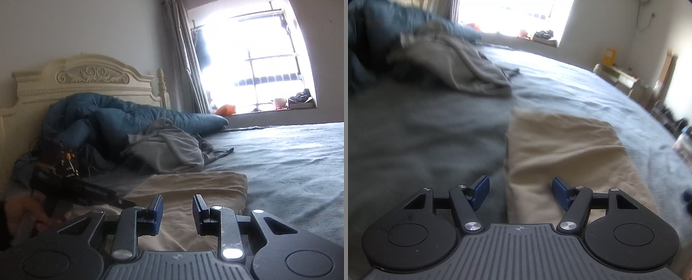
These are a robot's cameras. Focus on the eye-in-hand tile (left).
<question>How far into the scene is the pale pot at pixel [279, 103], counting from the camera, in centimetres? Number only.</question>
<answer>212</answer>
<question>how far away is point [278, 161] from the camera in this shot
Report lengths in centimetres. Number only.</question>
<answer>49</answer>
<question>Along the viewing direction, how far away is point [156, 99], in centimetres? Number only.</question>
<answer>190</answer>
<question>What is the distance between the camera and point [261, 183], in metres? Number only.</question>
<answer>0.37</answer>
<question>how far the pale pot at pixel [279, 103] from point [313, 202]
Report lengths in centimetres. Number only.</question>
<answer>229</answer>
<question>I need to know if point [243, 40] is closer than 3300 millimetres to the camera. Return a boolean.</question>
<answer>true</answer>
